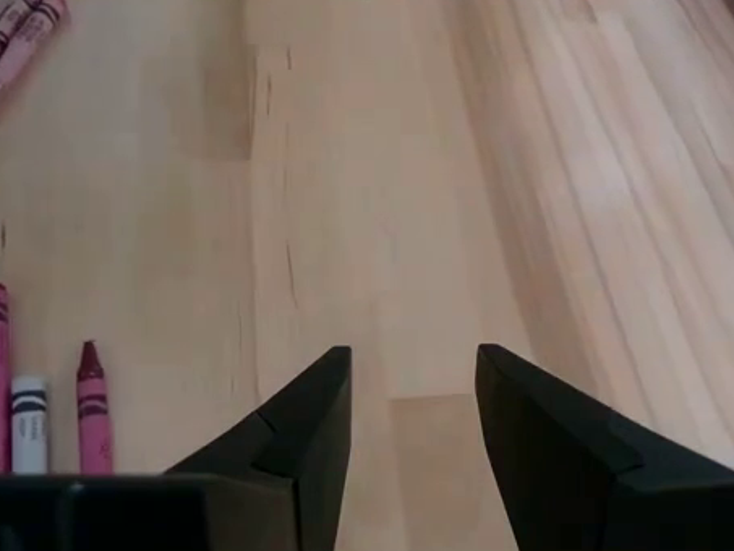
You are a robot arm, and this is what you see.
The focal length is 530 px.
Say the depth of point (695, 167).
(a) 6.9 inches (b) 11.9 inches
b

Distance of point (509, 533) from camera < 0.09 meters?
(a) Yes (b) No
b

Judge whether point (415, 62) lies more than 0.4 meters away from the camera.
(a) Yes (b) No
b

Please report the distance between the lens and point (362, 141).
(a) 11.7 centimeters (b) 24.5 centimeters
b

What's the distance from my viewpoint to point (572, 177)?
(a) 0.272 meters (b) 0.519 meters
a

